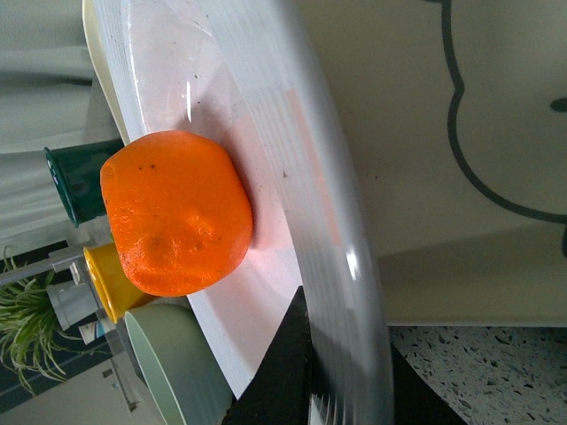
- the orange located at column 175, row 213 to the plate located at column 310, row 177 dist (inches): 3.4
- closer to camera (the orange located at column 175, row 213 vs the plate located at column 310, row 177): plate
